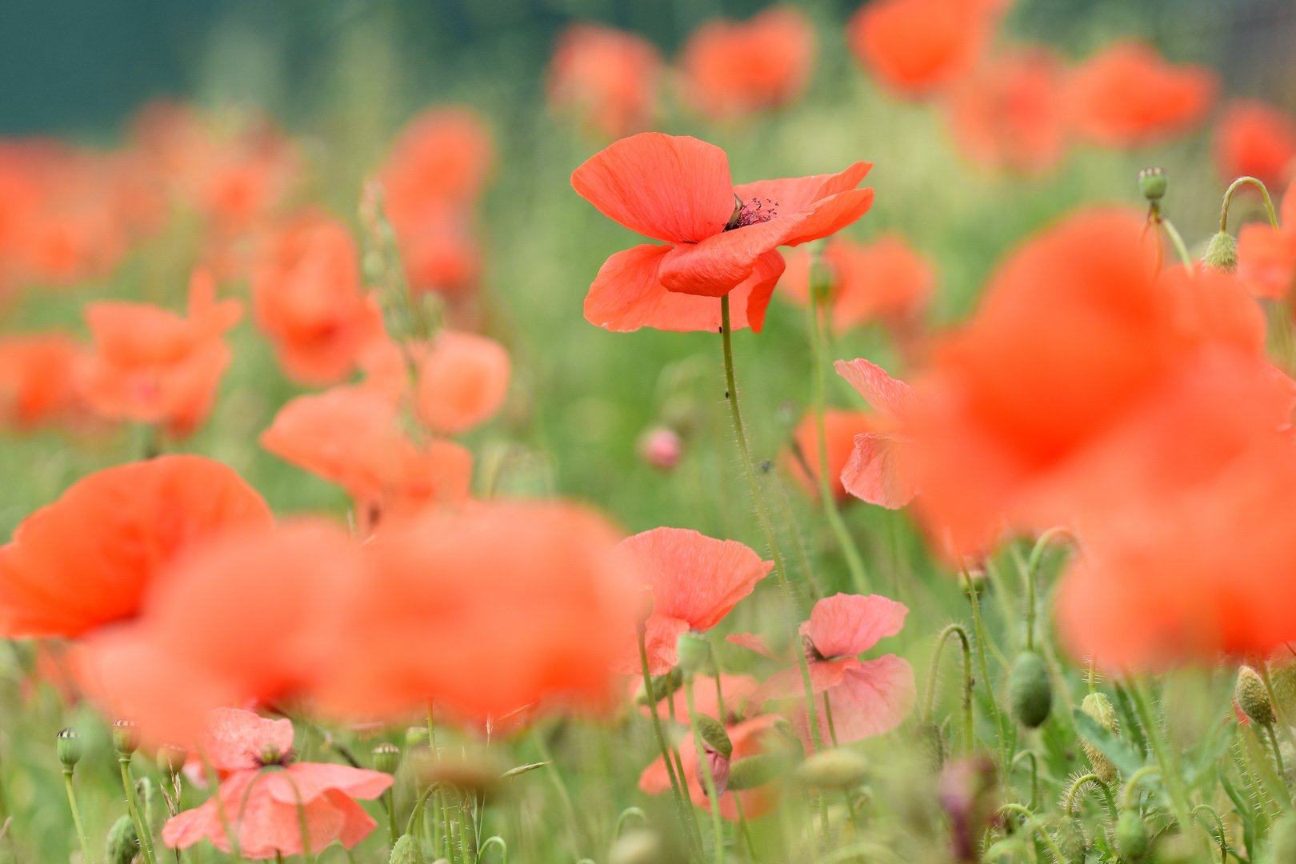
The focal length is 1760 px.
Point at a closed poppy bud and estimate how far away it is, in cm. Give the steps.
Location: (1030, 690)
Edge pixels: (1028, 652), (1032, 728)
Size in pixels = sqrt((1032 - 1028)^2 + (728 - 652)^2) = 76 px
Physical size: about 1.8 cm
Depth = focal length * physical size / size in pixels = 1760 * 1.8 / 76 = 41.7 cm
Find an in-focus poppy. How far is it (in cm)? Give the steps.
Location: (702, 231)
Edge pixels: (603, 265), (870, 205)
Size in pixels = sqrt((870 - 603)^2 + (265 - 205)^2) = 274 px
Physical size: about 7.1 cm
Depth = focal length * physical size / size in pixels = 1760 * 7.1 / 274 = 45.6 cm
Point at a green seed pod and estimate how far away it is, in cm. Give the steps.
Location: (1107, 723)
Edge pixels: (1097, 694), (1103, 782)
Size in pixels = sqrt((1103 - 1097)^2 + (782 - 694)^2) = 88 px
Physical size: about 2.3 cm
Depth = focal length * physical size / size in pixels = 1760 * 2.3 / 88 = 46.0 cm
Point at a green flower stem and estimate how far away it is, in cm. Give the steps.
Location: (763, 520)
Edge pixels: (721, 298), (818, 749)
Size in pixels = sqrt((818 - 721)^2 + (749 - 298)^2) = 461 px
Physical size: about 11.6 cm
Depth = focal length * physical size / size in pixels = 1760 * 11.6 / 461 = 44.3 cm
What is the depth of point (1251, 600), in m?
0.340
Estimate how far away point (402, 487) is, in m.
0.585
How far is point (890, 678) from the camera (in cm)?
47.8
